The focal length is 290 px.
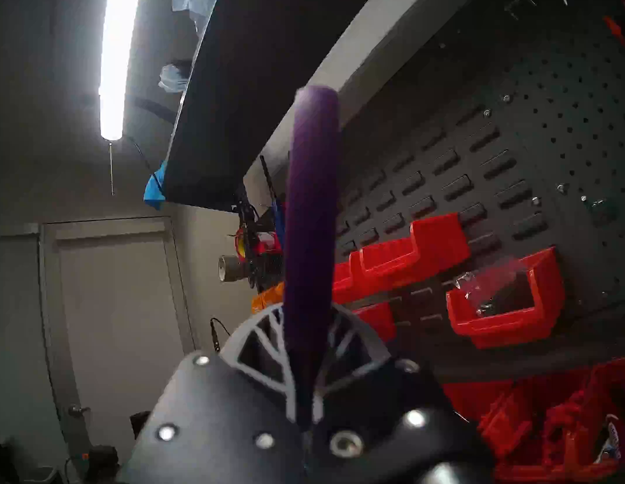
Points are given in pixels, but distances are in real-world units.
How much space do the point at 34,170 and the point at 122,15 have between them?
244.1cm

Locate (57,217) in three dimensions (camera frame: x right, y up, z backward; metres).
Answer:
(-2.087, 0.183, -1.999)

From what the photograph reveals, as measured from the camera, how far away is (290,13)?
509 millimetres

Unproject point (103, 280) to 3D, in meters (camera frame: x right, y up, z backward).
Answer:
(-1.677, -0.320, -2.088)

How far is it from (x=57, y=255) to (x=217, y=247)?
4.688 feet

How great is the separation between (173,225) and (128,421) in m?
1.66

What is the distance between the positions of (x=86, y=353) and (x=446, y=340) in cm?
242.2

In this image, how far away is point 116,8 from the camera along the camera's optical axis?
1.609ft

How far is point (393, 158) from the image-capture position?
55.2 cm

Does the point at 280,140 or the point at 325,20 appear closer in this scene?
the point at 325,20

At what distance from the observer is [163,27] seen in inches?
47.54

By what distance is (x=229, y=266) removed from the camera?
37.13 inches

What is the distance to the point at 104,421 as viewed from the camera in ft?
5.68

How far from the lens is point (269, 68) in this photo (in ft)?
2.08

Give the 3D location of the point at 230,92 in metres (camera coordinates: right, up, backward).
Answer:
(-0.204, 0.371, -0.661)

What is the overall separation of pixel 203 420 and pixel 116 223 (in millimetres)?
2764

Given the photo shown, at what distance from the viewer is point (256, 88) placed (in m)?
0.68

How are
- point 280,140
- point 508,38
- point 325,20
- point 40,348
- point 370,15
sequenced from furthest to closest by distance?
point 40,348
point 280,140
point 370,15
point 325,20
point 508,38

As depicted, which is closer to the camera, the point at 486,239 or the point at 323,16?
the point at 486,239

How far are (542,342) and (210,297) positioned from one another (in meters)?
1.95

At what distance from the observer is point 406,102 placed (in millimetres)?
510

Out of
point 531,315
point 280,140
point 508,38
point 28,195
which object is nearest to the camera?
point 531,315

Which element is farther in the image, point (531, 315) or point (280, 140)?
point (280, 140)
